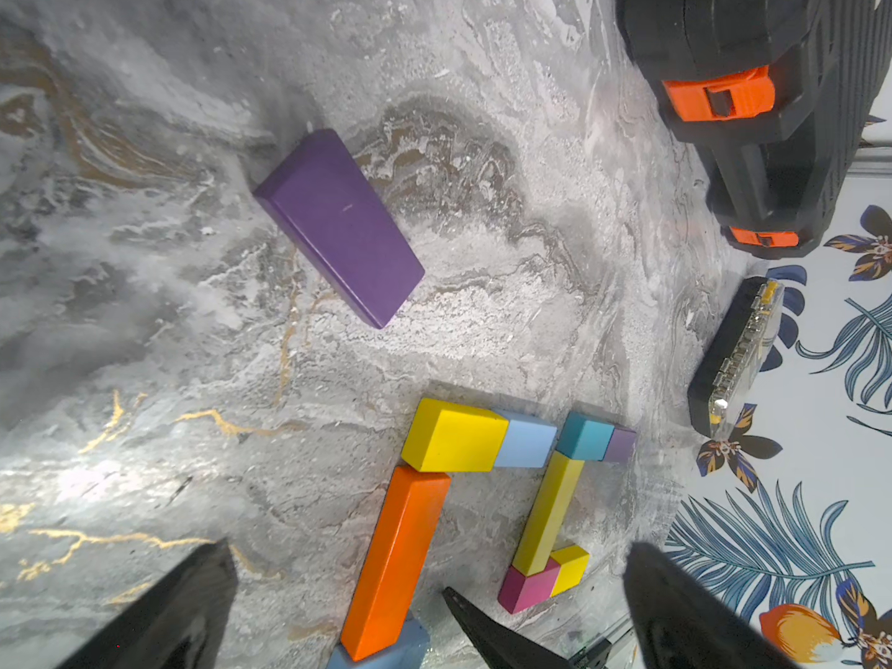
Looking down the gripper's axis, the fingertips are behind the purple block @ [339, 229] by 2.8 in.
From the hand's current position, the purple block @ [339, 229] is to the left.
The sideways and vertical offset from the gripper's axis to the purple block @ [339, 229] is 1.1 in left and 2.2 in up.
